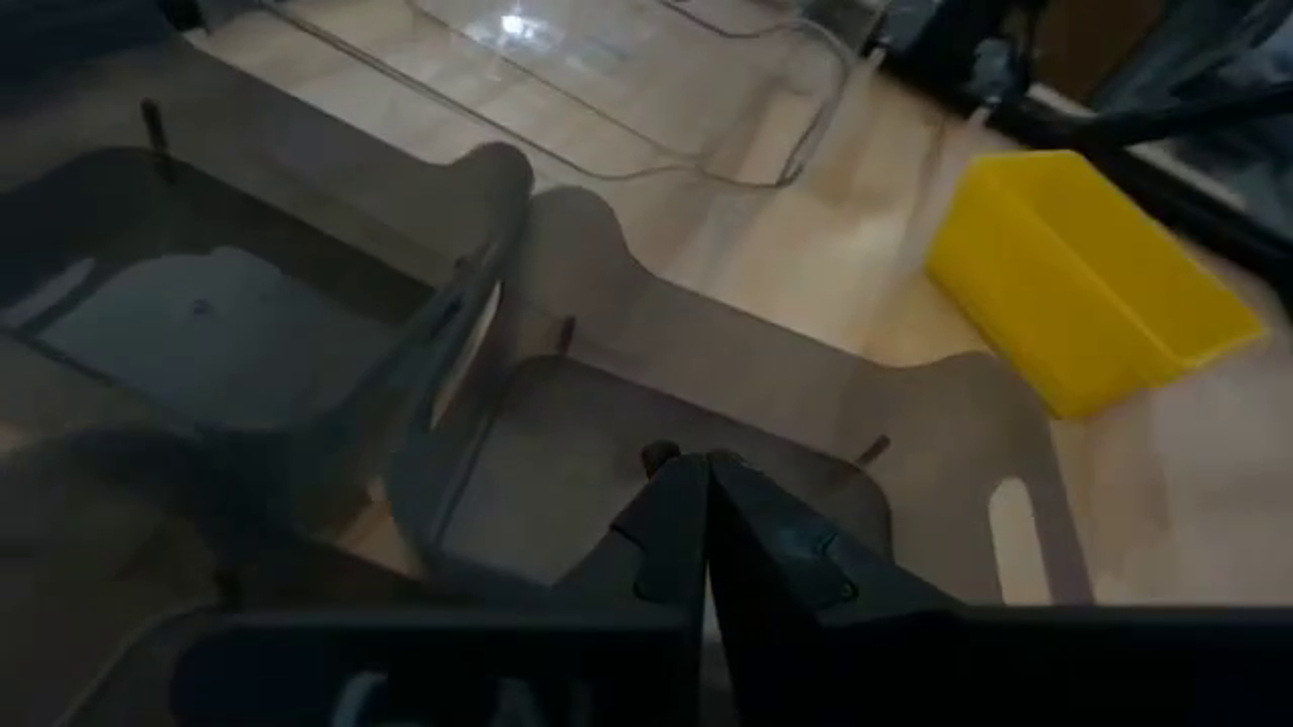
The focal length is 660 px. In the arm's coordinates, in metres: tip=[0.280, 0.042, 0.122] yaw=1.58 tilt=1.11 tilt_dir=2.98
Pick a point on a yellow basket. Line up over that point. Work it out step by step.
Yellow basket: at (1079, 285)
Going straight down, the gripper lands at: (551, 696)
Gap right in the picture ~ 0.237 m
Gap up in the picture ~ 0.195 m
Picture right, in the arm's axes = (cos(yaw), sin(yaw)) = (cos(1.58), sin(1.58)) = (-0.009, 1.000)
Picture up, in the arm's axes = (-sin(yaw), cos(yaw)) = (-1.000, -0.009)
Move = gap right * picture right + gap up * picture up = 0.237 * (-0.009, 1.000) + 0.195 * (-1.000, -0.009) = (-0.197, 0.235) m
Target = tip + move = (0.280, 0.042) + (-0.197, 0.235) = (0.083, 0.277) m
Length of the move = sqrt((-0.197)**2 + 0.235**2) = 0.307 m
Lined up before moving (within 0.02 m)? 0.307 >= 0.02, so no
